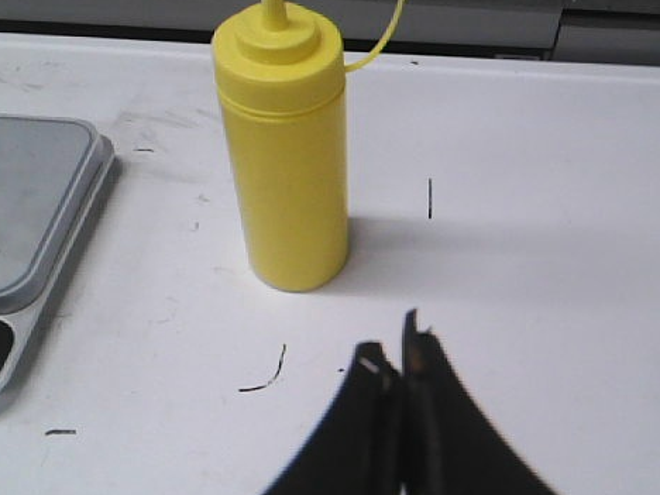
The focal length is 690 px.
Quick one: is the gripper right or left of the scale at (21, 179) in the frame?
Right
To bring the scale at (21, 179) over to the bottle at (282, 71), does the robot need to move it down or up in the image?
Up
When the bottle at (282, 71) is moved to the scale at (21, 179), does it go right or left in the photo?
Left
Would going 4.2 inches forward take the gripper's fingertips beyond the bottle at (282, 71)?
No
